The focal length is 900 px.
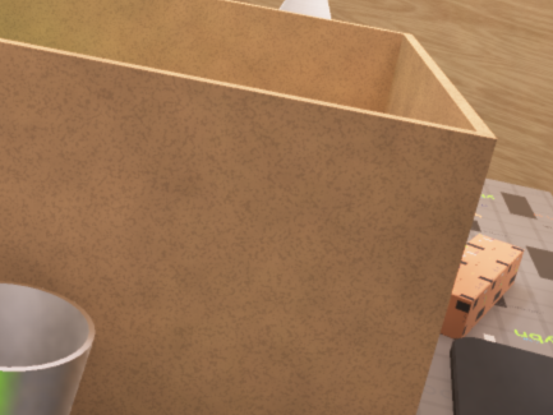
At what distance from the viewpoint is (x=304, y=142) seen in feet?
1.55

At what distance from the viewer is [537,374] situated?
0.71 meters

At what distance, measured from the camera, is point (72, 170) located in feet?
1.58

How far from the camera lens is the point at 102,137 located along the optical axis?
0.47m

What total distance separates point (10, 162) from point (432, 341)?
0.25m

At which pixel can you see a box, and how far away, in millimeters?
[480, 282], 795 millimeters

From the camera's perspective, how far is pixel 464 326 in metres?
0.76

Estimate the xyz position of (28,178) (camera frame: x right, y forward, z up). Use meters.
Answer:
(-0.136, 0.483, 0.016)

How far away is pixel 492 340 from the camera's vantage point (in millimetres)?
781

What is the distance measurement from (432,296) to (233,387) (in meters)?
0.12

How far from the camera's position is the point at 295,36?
0.84m

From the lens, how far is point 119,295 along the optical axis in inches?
19.80

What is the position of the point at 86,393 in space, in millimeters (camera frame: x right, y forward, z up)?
(-112, 524, -110)
